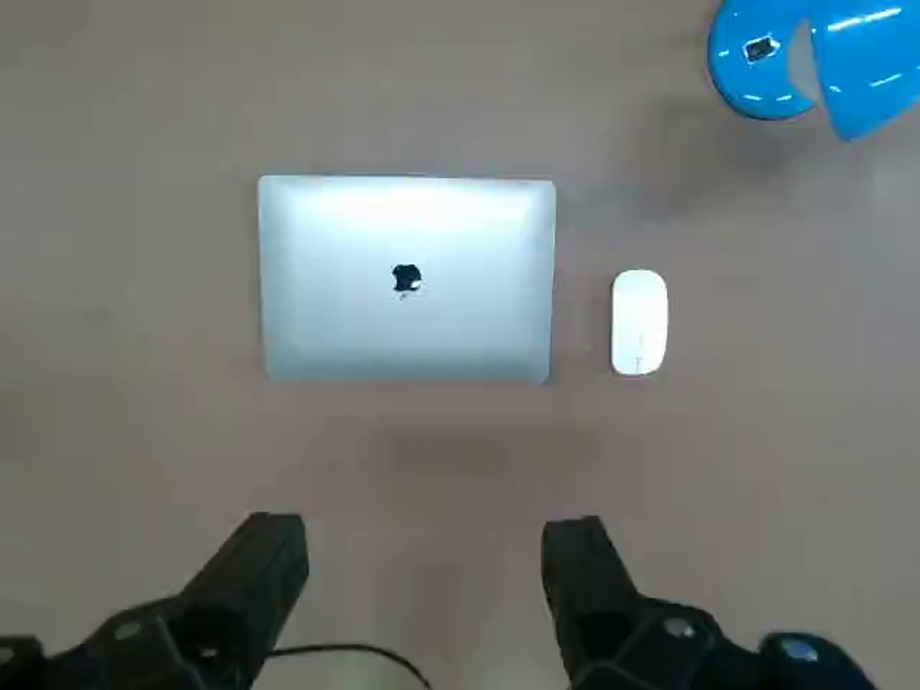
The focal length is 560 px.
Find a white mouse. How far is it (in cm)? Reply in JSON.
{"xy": [638, 321], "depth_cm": 58.9}
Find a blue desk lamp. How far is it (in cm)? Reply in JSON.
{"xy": [768, 56], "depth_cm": 54.4}
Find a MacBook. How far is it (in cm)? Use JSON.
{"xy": [407, 281], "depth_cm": 58.2}
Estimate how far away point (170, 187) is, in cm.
56.8
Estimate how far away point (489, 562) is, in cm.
64.3
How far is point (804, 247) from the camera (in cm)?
59.2
